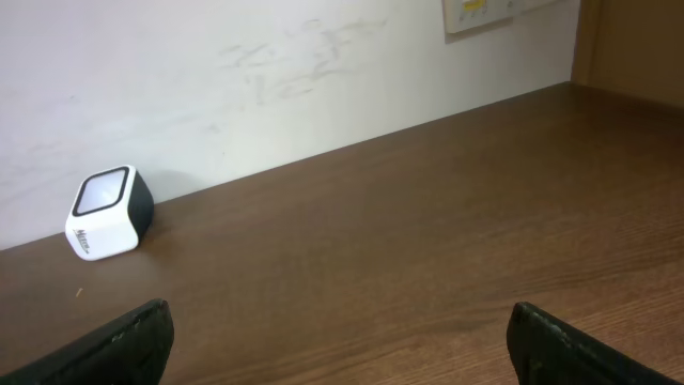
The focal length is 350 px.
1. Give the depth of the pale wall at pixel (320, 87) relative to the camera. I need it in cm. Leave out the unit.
57.2
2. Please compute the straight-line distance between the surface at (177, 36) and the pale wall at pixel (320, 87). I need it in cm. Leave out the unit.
22.1
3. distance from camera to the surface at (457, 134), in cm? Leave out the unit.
56.4
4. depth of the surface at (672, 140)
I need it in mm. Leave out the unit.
414
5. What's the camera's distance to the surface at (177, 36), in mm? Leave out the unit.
499
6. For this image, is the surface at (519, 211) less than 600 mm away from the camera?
Yes
